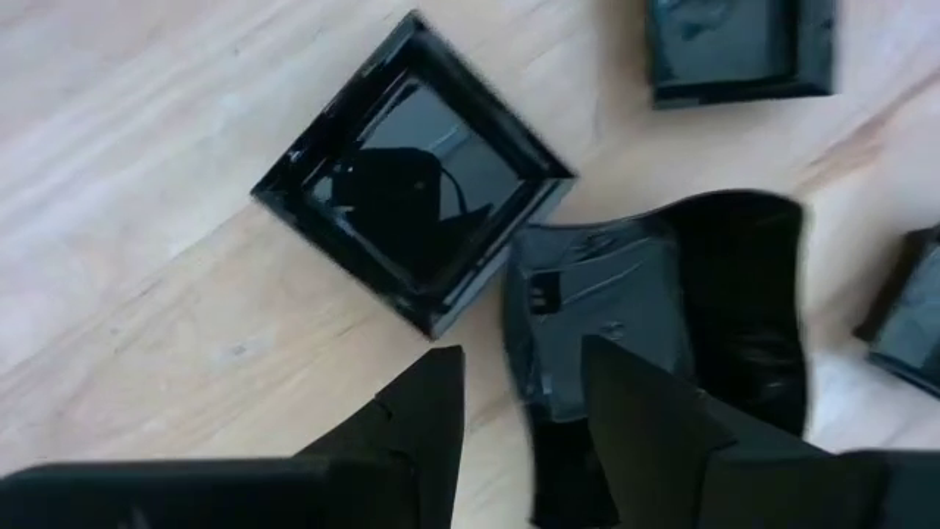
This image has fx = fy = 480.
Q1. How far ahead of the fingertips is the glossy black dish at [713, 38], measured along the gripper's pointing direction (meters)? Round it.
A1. 0.06 meters

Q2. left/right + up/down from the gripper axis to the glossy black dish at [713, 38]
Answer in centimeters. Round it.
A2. Right by 6 centimeters / up by 7 centimeters

